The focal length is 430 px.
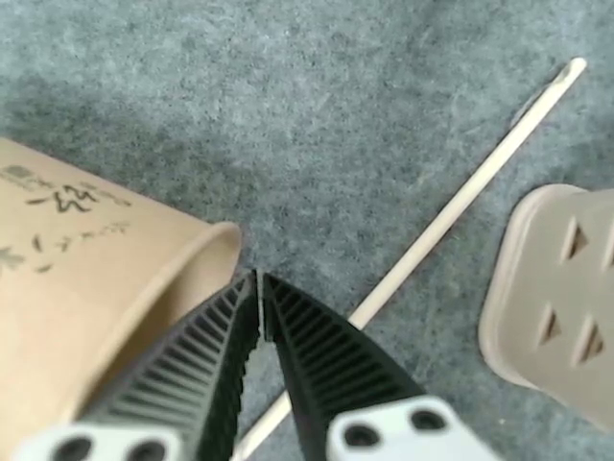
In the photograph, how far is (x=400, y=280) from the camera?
15.5 centimetres

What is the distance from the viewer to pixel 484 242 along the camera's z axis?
6.35 inches

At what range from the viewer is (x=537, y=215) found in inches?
5.92

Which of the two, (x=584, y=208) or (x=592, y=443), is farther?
(x=592, y=443)

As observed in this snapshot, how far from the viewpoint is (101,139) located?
14.5 cm

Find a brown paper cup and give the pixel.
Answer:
[87,279]

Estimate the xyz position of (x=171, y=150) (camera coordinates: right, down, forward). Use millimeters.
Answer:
(-46, -28, 147)

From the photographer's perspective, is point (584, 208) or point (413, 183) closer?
point (584, 208)

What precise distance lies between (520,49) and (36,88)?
16.7cm

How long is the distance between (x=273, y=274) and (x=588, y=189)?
4.76 inches

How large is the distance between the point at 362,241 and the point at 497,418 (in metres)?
0.09

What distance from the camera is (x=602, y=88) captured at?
16.2 centimetres

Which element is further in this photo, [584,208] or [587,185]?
[587,185]

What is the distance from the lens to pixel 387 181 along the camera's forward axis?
154mm

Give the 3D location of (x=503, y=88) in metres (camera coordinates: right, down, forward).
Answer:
(0.071, -0.052, 0.157)

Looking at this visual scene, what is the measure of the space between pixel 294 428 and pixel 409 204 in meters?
0.09

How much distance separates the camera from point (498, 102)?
15.7cm

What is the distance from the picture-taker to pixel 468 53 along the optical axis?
6.09 inches
